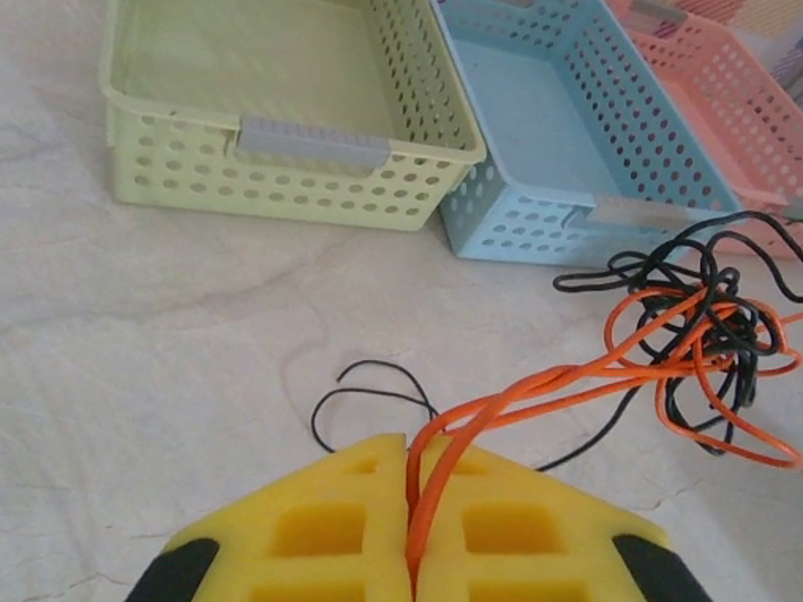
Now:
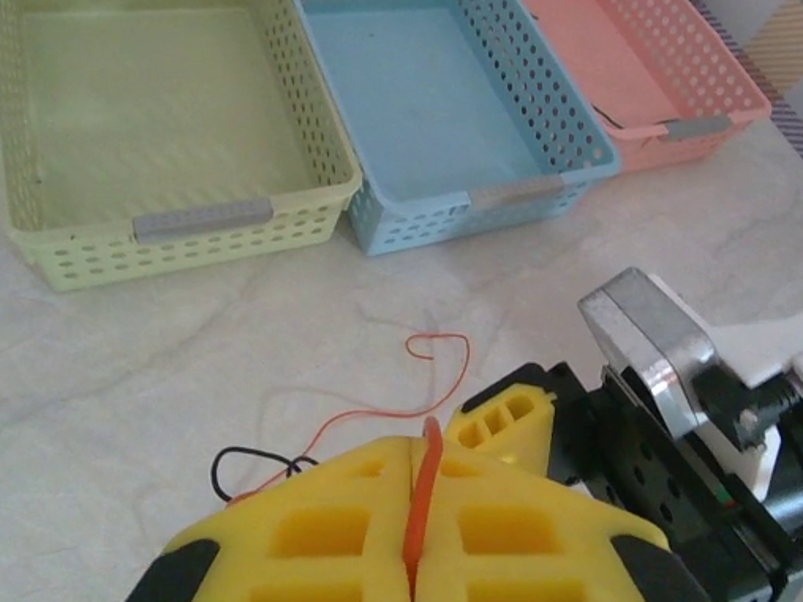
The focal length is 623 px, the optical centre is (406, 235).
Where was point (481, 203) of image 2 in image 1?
[605, 211]
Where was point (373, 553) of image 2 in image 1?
on the gripper
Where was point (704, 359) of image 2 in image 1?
out of view
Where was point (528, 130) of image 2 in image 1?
[629, 183]
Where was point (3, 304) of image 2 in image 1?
[55, 198]
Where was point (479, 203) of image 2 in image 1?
[603, 210]
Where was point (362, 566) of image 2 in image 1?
on the gripper
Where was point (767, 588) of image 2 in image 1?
out of view
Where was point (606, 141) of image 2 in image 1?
[728, 193]
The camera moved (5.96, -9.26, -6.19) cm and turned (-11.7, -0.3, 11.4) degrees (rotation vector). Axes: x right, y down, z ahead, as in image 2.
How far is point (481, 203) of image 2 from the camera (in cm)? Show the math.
Same point in image 1: (605, 211)
Lens distortion: small
Corrected for the turn = (605, 211) rotated by (11.7, 0.3, -11.4) degrees = (594, 40)
Shift in y = 40 - 203 = -163 px
Pixels from centre = 40 - 235 = -195 px
Depth = (focal length * move down - pixels from centre * move ahead) / shift = (623 * (-9.26) - (-195) * (-6.19)) / (-163) = (-5768.98 - 1207.05) / (-163) = -6976.03 / (-163) = 42.8 cm
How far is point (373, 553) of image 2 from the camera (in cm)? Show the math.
Same point in image 1: it moves with the camera, so can't triangulate
Depth by eye ≈ 6.2 cm
